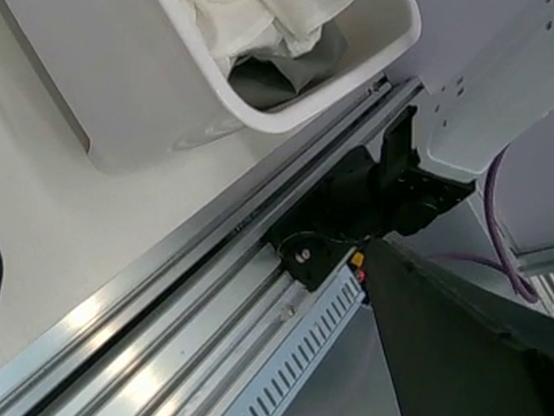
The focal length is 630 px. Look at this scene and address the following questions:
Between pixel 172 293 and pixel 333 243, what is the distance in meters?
0.184

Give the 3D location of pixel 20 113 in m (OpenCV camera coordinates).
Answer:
(-0.182, -0.067, 0.422)

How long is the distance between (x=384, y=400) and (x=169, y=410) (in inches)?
9.80

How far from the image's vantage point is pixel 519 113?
17.16 inches

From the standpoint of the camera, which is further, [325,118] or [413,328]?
[325,118]

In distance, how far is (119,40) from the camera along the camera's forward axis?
0.353 metres

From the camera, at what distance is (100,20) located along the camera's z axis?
0.354 meters

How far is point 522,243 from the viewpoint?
907 millimetres

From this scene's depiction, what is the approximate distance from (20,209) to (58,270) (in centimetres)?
4.9

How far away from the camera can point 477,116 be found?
0.448 meters

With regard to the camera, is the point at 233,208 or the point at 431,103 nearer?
the point at 431,103

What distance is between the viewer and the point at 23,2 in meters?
0.396

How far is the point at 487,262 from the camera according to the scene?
833 millimetres

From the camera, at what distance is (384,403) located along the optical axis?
61.6 centimetres

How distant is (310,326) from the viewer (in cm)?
57.3

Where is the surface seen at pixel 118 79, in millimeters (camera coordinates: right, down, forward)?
(-98, -79, 374)

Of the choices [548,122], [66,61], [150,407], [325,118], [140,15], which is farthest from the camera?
[548,122]

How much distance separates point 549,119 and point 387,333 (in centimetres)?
74.3

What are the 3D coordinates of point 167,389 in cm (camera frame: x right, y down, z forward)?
(-7.9, 13.0, 44.8)

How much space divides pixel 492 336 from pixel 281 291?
46.7 cm

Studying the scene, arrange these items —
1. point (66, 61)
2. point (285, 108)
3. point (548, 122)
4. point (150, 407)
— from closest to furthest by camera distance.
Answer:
point (285, 108) < point (66, 61) < point (150, 407) < point (548, 122)

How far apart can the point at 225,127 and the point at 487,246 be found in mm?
599

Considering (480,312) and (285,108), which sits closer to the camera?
(480,312)
